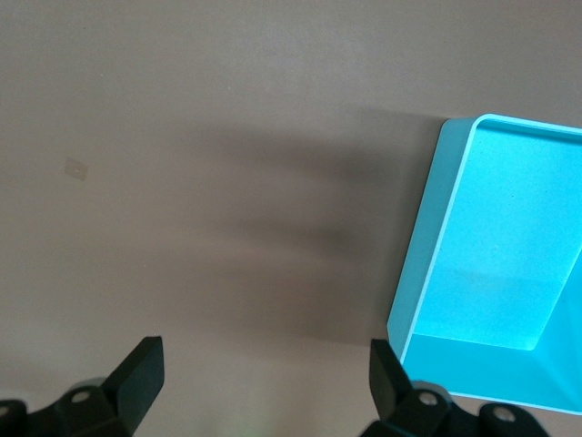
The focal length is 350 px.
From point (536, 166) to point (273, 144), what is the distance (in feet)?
1.050

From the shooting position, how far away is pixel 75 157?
448 millimetres

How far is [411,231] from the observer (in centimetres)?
45.9

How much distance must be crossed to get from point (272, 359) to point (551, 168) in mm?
456

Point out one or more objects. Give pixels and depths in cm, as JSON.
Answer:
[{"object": "box", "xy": [482, 273], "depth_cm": 47.3}]

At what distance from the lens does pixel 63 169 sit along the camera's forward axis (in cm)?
45.4

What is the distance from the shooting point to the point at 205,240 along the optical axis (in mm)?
477

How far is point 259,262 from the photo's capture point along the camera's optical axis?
484 mm

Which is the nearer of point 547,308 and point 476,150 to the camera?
point 476,150

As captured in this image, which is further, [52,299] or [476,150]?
[52,299]

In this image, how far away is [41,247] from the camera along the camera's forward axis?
1.615 ft

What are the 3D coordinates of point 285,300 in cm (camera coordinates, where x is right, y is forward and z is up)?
(-1.2, 50.2, -11.5)

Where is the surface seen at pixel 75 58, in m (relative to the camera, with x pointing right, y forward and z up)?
(-0.256, 0.408, 0.189)

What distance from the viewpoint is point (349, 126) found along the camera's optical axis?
420 mm

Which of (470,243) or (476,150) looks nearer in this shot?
(476,150)

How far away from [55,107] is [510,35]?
53.5 centimetres

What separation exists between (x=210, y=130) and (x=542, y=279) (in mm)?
480

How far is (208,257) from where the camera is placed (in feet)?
1.591
